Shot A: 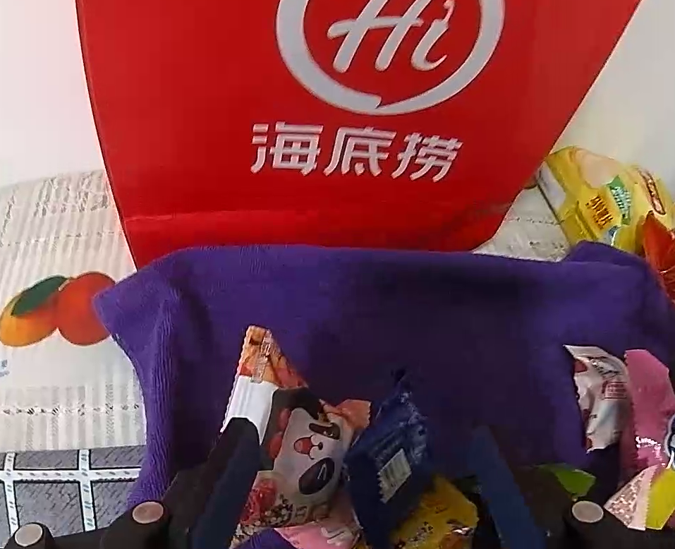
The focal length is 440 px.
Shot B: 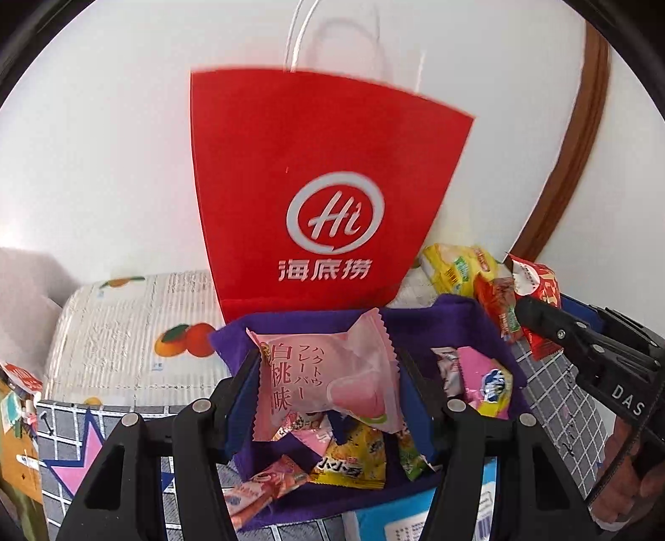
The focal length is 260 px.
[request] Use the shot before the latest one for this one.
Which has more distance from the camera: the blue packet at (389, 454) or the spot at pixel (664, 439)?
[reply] spot at pixel (664, 439)
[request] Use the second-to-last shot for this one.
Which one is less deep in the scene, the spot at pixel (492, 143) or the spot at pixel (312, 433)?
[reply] spot at pixel (312, 433)
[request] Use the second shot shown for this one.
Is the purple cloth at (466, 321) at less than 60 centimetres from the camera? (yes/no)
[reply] yes
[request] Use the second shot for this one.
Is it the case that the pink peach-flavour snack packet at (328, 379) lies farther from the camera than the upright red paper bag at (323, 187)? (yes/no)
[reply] no
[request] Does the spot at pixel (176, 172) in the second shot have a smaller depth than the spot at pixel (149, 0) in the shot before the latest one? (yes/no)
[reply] no
